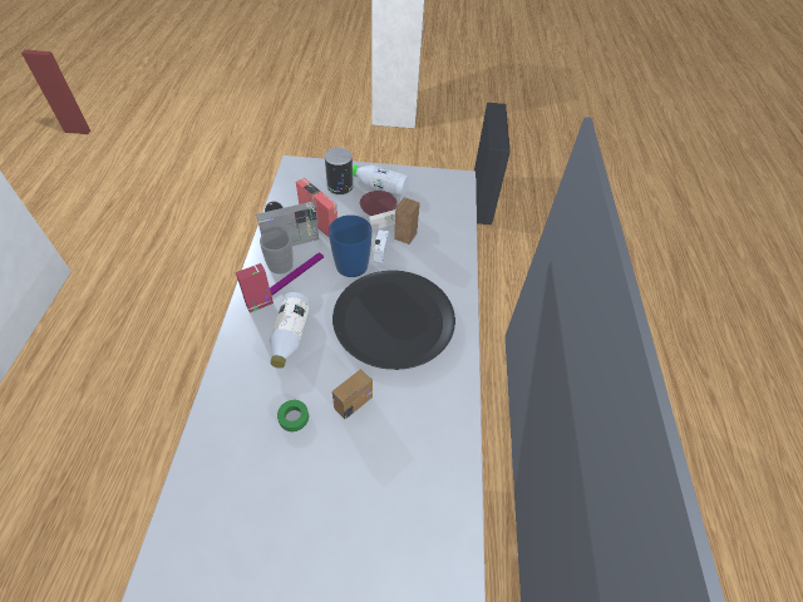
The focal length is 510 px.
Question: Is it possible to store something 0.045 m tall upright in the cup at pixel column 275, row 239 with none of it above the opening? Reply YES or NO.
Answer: YES.

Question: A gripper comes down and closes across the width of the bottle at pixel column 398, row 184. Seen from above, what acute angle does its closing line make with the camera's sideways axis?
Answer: Approx. 70 deg.

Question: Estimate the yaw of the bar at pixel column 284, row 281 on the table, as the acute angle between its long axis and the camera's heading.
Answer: Approx. 38 deg.

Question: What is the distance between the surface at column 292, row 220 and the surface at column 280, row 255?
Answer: Approx. 0.104 m.

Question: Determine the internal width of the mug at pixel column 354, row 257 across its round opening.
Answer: Approx. 0.093 m.

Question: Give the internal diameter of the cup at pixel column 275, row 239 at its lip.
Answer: Approx. 0.064 m.

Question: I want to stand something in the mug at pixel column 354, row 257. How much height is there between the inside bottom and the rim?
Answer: Approx. 0.118 m.

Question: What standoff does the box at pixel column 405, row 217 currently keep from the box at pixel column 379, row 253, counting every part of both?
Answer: Approx. 0.023 m.

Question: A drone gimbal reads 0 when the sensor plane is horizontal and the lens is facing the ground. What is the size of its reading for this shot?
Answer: Approx. 38 deg.

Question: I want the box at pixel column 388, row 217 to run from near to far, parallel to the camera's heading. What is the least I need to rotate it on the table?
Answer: Approx. 63 deg.

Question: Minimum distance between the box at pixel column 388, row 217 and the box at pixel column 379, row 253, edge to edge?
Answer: Approx. 0.044 m.

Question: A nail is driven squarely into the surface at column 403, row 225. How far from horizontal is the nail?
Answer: Approx. 0 deg.

